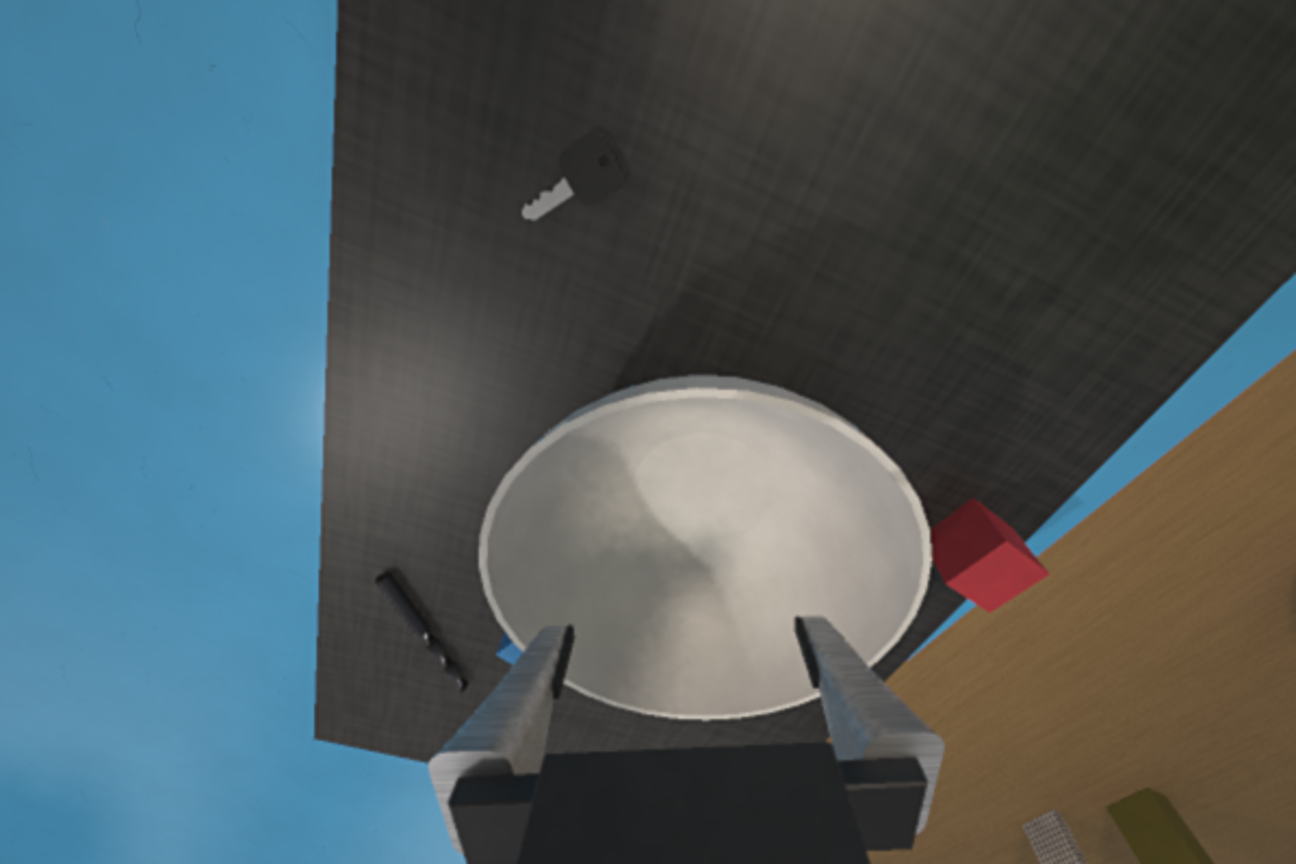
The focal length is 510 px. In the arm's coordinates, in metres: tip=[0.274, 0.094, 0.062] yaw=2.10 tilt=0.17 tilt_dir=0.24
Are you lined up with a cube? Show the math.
Cube: at (982, 557)
Going straight down, the gripper lands at: (690, 439)
Error right in the image ≈ 0.140 m
Error up in the image ≈ -0.050 m
Image right, in the arm's axes = (cos(yaw), sin(yaw)) = (cos(2.10), sin(2.10)) = (-0.505, 0.863)
Image up, in the arm's axes = (-sin(yaw), cos(yaw)) = (-0.863, -0.505)
Move = error right × image right + error up × image up = 0.140 × (-0.505, 0.863) + (-0.050) × (-0.863, -0.505) = (-0.028, 0.146) m
Target = tip + move = (0.274, 0.094) + (-0.028, 0.146) = (0.246, 0.240) m
Distance to move = √((-0.028)² + 0.146²) = 0.149 m
Lined up (within 0.02 m)? 0.149 ≥ 0.02, so no
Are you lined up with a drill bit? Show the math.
Drill bit: at (419, 626)
Going straight down, the gripper lands at: (690, 439)
Error right in the image ≈ -0.172 m
Error up in the image ≈ -0.130 m
Image right, in the arm's axes = (cos(yaw), sin(yaw)) = (cos(2.10), sin(2.10)) = (-0.505, 0.863)
Image up, in the arm's axes = (-sin(yaw), cos(yaw)) = (-0.863, -0.505)
Move = error right × image right + error up × image up = -0.172 × (-0.505, 0.863) + (-0.130) × (-0.863, -0.505) = (0.199, -0.083) m
Target = tip + move = (0.274, 0.094) + (0.199, -0.083) = (0.473, 0.011) m
Distance to move = √(0.199² + (-0.083)²) = 0.216 m
Lined up (within 0.02 m)? 0.216 ≥ 0.02, so no
